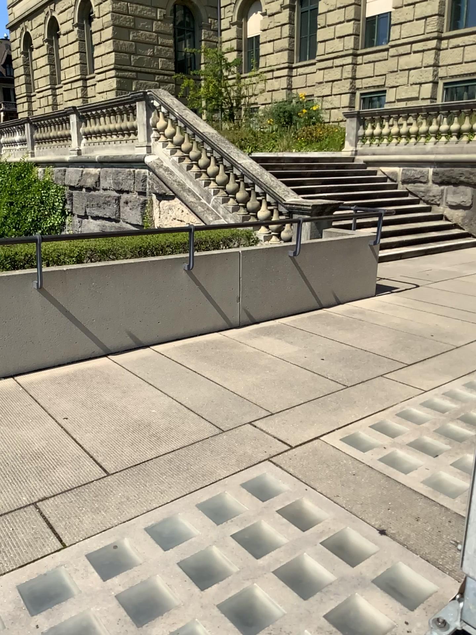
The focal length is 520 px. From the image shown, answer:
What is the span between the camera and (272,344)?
471cm

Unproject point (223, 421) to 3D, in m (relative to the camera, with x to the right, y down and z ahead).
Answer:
(-0.09, 0.70, 3.31)

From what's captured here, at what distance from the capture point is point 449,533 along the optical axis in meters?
2.29

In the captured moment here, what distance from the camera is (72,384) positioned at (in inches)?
150

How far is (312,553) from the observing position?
2.15 meters

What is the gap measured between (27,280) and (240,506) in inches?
95.8

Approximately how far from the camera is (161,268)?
4.67 m

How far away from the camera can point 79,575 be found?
6.66ft

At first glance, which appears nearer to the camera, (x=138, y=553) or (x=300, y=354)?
(x=138, y=553)

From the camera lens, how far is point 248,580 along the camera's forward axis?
6.59 ft

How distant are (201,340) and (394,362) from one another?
1.72 m

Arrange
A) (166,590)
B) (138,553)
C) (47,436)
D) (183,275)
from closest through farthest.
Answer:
(166,590), (138,553), (47,436), (183,275)

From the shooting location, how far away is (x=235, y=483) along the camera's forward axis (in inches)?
103

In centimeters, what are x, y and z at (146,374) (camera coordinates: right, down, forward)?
(-70, 49, 401)

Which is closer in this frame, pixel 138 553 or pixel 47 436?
pixel 138 553

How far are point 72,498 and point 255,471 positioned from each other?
917mm

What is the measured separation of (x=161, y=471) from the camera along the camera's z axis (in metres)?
2.74

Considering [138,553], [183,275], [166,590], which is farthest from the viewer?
[183,275]

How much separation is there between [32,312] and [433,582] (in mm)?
3210

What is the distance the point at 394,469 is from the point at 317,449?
1.41 feet

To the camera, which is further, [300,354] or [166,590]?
[300,354]

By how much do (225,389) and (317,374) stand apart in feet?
2.48

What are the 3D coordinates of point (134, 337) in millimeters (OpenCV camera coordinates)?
(-899, 234, 4566)
